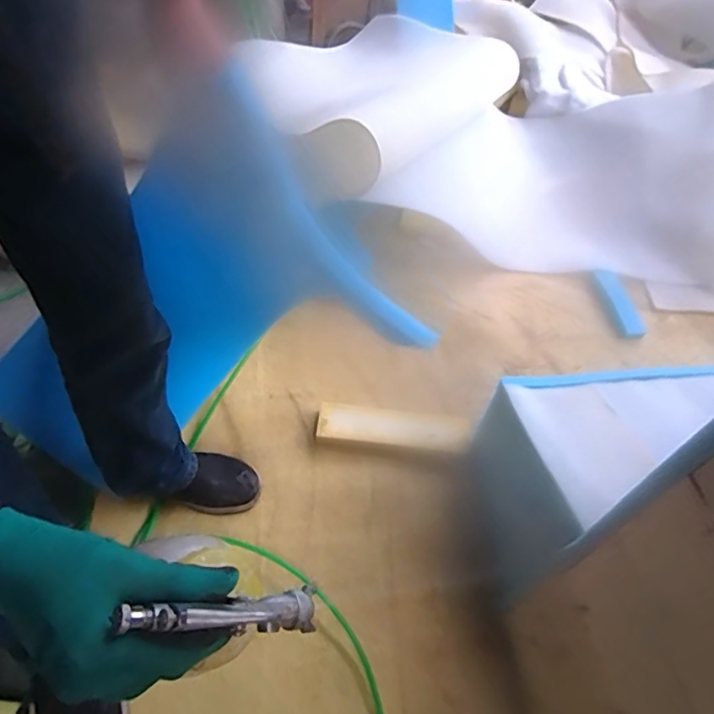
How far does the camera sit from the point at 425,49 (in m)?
1.679

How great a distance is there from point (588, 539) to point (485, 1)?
1.961 meters

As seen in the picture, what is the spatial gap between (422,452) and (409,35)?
4.583 feet

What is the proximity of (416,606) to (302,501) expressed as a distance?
27.3cm

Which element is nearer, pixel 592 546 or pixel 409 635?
pixel 592 546

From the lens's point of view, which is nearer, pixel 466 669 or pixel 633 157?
pixel 466 669

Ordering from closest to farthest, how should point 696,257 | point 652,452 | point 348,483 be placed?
point 652,452
point 348,483
point 696,257

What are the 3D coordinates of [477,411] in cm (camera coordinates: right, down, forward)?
(24.8, 11.2, 107.4)

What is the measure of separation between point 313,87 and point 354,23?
388mm

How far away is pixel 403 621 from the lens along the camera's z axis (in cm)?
83.3

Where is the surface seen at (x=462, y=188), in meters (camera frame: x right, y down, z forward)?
(0.321, -0.510, 1.579)

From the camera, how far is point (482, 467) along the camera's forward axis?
98.2cm

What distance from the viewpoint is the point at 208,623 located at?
31.0cm

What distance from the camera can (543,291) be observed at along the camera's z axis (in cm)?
133.4

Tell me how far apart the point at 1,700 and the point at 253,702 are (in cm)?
34.7

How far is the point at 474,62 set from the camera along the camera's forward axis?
64.60 inches

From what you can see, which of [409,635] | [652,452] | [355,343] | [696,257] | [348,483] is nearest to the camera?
[652,452]

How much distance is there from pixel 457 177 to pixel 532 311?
550mm

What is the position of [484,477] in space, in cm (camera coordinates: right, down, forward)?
(23.7, 22.3, 96.8)

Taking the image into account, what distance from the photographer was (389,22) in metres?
1.716

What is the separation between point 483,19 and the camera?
1814 millimetres

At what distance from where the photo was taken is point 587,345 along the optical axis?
119.2 cm
